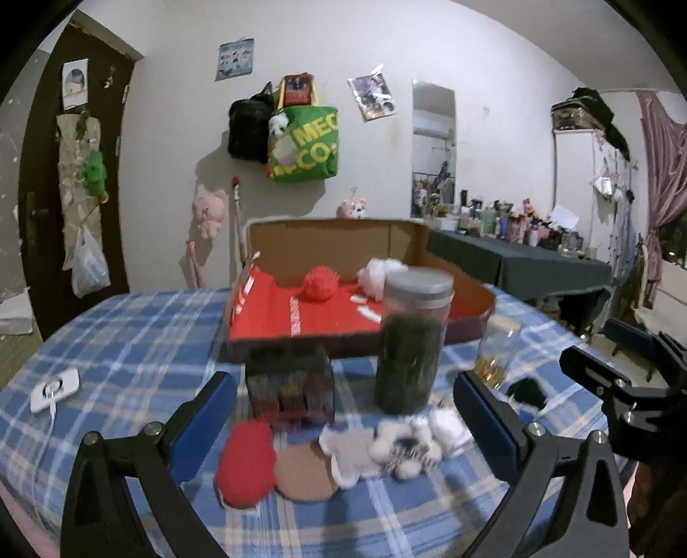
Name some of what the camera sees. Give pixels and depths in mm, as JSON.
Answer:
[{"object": "tall jar", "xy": [411, 339], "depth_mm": 199}, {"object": "red-lined carton", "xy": [472, 301], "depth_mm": 381}, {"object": "dark box", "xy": [290, 386], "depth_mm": 190}, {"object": "red pom-pom", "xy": [245, 466], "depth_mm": 140}, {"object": "red ball", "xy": [320, 283], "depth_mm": 449}, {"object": "checked table", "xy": [129, 344], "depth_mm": 296}]

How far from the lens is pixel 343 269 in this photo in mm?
542

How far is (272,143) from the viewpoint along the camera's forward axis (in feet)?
3.31

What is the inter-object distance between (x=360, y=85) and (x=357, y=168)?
0.51 m

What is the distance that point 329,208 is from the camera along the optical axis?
1.34 meters

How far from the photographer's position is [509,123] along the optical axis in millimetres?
1263

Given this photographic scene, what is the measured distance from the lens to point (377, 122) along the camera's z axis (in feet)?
3.93

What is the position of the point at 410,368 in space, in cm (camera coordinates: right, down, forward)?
(5.4, 5.8, 20.7)

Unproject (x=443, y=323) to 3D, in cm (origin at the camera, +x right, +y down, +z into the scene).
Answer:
(8.0, 2.0, 20.0)

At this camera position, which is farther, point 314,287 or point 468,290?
point 314,287

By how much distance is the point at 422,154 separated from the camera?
4.260ft

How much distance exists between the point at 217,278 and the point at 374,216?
3.102 ft

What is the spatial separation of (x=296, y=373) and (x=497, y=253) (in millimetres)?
939

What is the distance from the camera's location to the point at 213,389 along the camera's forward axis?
8.9cm

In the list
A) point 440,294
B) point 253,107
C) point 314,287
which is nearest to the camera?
point 440,294

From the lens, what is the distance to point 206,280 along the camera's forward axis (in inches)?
53.08

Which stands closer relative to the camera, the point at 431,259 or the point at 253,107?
the point at 431,259

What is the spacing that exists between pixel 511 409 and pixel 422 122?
160.4cm
